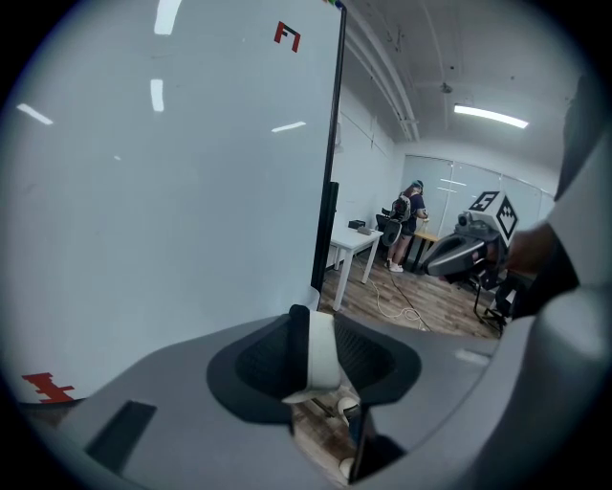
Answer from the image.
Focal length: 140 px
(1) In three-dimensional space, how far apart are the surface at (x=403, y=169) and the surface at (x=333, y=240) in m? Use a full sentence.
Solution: The estimated distance from the surface at (x=333, y=240) to the surface at (x=403, y=169) is 3.0 m.
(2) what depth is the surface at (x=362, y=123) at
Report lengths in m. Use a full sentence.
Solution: In camera coordinates, the surface at (x=362, y=123) has a depth of 1.7 m.
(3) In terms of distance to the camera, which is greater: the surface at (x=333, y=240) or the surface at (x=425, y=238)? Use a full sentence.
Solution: Between the surface at (x=333, y=240) and the surface at (x=425, y=238), the more distant from the lens is the surface at (x=425, y=238).
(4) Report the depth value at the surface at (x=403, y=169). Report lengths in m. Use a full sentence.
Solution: The surface at (x=403, y=169) appears at a camera distance of 2.8 m.
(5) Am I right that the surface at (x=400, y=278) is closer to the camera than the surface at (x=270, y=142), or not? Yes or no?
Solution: No.
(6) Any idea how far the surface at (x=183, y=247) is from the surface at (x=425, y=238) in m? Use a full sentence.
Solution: From the surface at (x=183, y=247) to the surface at (x=425, y=238) it is 3.0 m.
